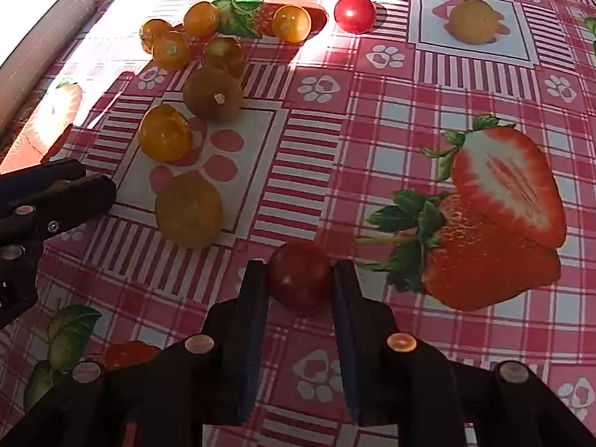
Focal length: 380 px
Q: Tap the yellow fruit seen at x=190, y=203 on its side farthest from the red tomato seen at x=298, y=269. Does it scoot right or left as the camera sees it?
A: right
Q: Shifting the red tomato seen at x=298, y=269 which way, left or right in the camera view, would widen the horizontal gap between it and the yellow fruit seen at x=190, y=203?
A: right
